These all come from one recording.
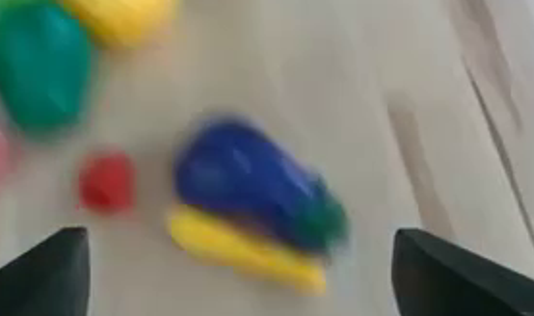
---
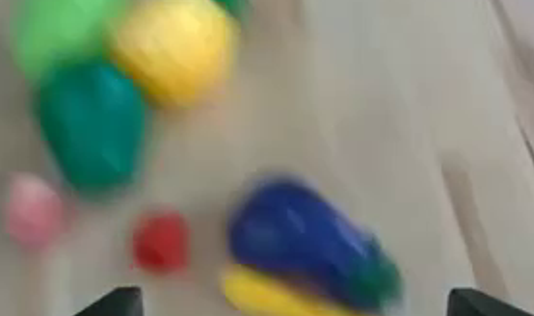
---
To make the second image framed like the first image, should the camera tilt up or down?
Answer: Down.
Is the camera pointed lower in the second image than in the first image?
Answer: No.
